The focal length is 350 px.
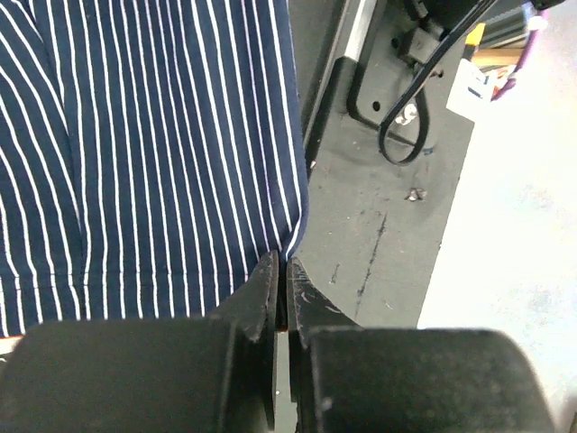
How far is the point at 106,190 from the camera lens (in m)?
0.16

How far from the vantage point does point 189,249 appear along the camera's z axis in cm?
15.6

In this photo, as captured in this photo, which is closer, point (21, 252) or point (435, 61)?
point (21, 252)

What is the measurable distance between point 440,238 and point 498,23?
0.543ft

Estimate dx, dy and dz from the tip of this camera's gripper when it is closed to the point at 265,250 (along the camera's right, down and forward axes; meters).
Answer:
(-0.009, -0.006, 0.003)

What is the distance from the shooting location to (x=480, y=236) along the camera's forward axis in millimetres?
276

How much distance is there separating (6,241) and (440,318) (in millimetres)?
273

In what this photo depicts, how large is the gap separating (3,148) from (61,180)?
0.03 m

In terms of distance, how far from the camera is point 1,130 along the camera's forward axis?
0.15 meters

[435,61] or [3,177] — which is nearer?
[3,177]

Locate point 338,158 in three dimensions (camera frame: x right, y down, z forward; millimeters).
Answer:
(30, -37, 213)

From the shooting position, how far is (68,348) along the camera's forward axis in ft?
0.11

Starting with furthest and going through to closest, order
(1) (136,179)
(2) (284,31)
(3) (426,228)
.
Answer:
1. (3) (426,228)
2. (1) (136,179)
3. (2) (284,31)

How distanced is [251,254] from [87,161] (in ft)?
0.28

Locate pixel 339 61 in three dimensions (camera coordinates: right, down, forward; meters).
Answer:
(0.030, -0.096, 0.212)

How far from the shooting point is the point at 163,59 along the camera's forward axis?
159 millimetres

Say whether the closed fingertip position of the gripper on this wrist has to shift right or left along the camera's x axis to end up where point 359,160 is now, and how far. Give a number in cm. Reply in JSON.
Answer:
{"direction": "right", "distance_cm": 4.5}

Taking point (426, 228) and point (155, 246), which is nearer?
point (155, 246)

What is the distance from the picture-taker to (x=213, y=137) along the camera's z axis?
0.16 metres

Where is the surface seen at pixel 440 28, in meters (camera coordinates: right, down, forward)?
(0.091, -0.115, 0.210)

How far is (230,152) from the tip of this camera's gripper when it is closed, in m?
0.06

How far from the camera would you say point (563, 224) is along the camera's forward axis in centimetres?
31.8

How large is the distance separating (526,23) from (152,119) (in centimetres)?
27.8

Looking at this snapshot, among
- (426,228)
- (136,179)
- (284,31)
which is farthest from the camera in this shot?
(426,228)

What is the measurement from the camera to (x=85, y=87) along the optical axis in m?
0.16

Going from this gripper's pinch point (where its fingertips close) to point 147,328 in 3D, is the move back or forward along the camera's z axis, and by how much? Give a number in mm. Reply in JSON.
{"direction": "back", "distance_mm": 115}
